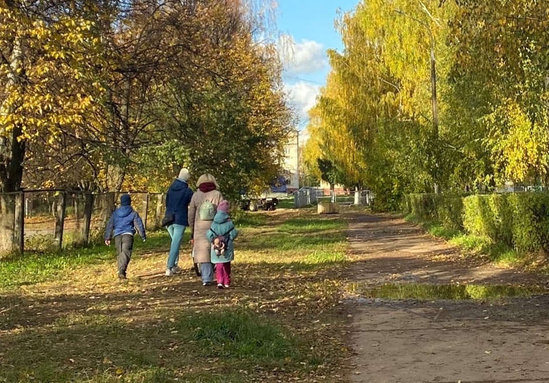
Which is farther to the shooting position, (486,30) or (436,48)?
(436,48)

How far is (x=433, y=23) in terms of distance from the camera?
99.8ft

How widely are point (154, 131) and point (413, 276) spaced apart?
11.5 meters

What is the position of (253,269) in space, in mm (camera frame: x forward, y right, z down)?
(13125, -397, 1511)

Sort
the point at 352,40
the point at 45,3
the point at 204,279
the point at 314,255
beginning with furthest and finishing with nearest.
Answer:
the point at 352,40 > the point at 314,255 > the point at 45,3 > the point at 204,279

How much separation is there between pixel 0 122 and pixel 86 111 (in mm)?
1606

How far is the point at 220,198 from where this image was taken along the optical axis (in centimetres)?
1067

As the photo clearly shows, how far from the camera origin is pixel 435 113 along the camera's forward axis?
26891 millimetres

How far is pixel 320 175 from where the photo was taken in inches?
2798

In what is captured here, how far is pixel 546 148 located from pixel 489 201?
3912 millimetres

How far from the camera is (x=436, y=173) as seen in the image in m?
26.8

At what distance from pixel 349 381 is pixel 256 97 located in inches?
1151

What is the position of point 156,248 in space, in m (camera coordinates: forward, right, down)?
(18.88, -3.29, 1.58)

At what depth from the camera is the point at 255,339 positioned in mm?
6625

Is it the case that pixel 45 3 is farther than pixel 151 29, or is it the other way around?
pixel 151 29

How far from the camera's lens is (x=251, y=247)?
18797 mm

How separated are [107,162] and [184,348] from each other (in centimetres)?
1151

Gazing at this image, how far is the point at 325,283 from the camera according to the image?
1130cm

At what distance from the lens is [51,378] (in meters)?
5.24

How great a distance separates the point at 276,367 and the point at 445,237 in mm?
15450

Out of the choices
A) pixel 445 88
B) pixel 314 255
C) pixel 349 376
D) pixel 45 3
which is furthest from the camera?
pixel 445 88

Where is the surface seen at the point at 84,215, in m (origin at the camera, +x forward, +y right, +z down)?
(18.41, -5.16, 0.64)

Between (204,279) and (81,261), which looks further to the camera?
(81,261)
